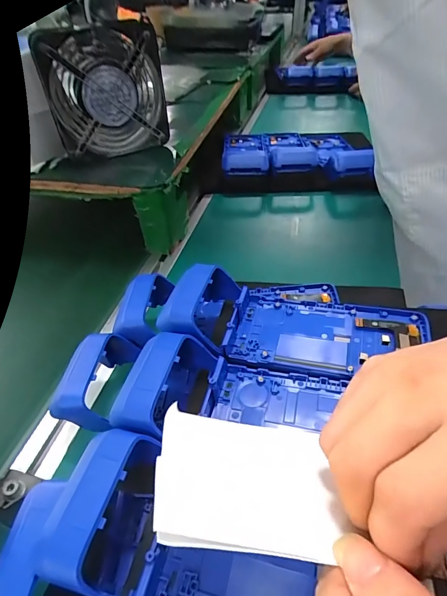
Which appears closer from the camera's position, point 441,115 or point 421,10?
point 421,10

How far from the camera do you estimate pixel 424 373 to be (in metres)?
0.15

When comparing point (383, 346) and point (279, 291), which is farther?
point (279, 291)

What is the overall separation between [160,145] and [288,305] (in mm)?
338

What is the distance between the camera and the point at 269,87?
3.616 feet

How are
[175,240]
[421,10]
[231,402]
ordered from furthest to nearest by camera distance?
[175,240], [421,10], [231,402]

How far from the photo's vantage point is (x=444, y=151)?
17.92 inches

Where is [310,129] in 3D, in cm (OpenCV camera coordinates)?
(24.5, -47.5, 101.7)

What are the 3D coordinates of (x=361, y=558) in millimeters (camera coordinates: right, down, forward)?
(52, 99, 137)

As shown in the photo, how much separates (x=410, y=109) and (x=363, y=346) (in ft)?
1.04

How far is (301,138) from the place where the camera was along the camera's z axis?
0.77 metres

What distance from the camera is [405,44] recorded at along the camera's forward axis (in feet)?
1.25

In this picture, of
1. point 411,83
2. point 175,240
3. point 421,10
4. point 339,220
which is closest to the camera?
point 421,10

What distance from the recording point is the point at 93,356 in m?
0.31

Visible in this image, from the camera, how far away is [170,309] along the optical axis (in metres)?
0.31

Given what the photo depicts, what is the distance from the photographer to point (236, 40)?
1036 mm

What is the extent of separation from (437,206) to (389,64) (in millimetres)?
197

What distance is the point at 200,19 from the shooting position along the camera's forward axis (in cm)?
100.0

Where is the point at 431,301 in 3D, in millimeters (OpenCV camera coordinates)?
(338, 6, 583)

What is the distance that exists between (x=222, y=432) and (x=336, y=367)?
0.428 ft

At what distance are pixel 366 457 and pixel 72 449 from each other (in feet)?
0.89

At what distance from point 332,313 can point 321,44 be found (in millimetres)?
1205

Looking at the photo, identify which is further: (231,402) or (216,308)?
(216,308)
